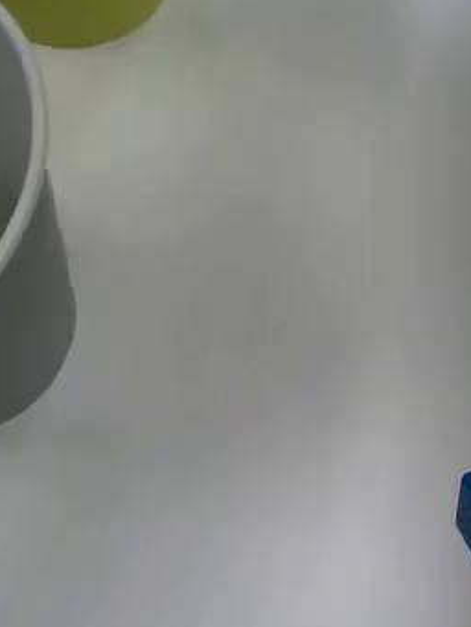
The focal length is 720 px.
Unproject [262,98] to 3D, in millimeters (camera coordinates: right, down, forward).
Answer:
(20, -164, 546)

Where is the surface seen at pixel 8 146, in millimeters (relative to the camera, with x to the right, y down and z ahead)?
(-122, -90, 379)

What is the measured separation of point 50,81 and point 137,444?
0.284 m

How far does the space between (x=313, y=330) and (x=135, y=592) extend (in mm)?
201

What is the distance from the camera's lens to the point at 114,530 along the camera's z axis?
0.445 metres

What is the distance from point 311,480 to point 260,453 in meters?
0.036

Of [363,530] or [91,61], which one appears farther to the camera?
[91,61]

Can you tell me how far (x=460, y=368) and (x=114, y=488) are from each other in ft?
0.784

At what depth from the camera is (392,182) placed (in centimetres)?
52.9

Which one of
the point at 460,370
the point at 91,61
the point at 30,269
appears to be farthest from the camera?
the point at 91,61

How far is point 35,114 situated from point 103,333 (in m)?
0.231

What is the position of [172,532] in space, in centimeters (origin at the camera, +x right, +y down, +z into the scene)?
(-3.9, 13.4, 44.7)

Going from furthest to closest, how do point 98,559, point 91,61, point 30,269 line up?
point 91,61, point 98,559, point 30,269

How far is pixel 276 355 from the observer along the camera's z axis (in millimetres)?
485

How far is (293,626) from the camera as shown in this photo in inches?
17.09

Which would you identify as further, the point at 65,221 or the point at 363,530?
the point at 65,221

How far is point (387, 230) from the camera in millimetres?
518

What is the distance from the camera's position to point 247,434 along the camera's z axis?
18.41 inches

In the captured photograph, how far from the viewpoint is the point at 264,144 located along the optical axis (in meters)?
0.533

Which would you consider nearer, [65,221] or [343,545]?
[343,545]

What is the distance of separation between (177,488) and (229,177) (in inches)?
8.73

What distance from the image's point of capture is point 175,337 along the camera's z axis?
48.5cm

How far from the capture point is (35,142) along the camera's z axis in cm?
26.6
